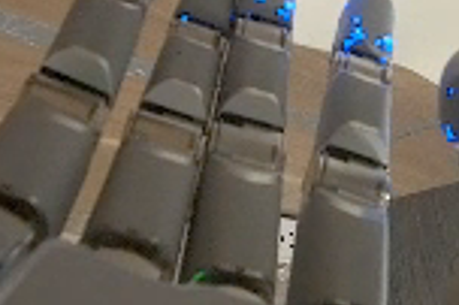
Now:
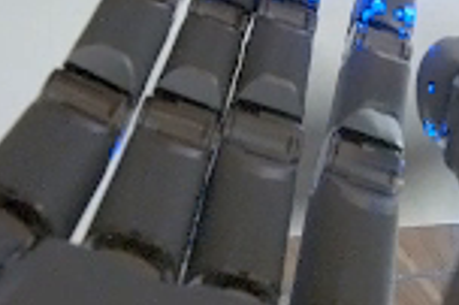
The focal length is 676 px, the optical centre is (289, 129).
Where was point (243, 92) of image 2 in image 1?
moved
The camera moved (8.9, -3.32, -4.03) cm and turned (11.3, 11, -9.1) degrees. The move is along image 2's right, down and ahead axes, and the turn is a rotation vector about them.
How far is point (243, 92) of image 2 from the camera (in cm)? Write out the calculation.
In image 1: it moved, so can't triangulate
Depth: about 12.6 cm
